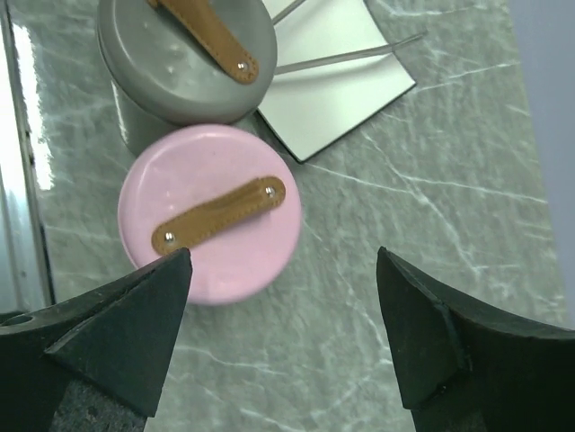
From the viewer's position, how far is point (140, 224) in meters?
0.189

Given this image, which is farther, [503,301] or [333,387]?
[503,301]

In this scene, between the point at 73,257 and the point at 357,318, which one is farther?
the point at 357,318

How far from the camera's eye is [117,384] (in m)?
0.091

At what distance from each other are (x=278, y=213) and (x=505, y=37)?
0.598 m

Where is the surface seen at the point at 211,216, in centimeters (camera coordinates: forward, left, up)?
(19.9, 4.6, -0.1)

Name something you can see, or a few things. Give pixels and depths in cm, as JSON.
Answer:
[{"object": "white tray", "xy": [336, 99], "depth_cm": 42.4}, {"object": "pink tin", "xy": [208, 211], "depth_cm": 19.9}, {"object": "grey tin", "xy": [185, 59], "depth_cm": 20.3}]

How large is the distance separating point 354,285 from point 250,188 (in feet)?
0.861

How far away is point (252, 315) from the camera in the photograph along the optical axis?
0.373 meters

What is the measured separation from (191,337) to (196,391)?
0.053m

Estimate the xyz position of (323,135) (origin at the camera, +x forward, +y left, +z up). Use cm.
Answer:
(40.5, -3.4, 9.0)

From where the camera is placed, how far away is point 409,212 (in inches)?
18.54

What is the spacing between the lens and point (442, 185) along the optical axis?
49.9cm

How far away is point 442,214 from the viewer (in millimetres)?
494

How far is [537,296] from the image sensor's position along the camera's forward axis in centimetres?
56.4

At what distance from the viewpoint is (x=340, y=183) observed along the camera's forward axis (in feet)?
1.413

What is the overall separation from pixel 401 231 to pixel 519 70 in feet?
1.266

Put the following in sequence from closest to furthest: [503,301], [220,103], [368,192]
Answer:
[220,103] < [368,192] < [503,301]
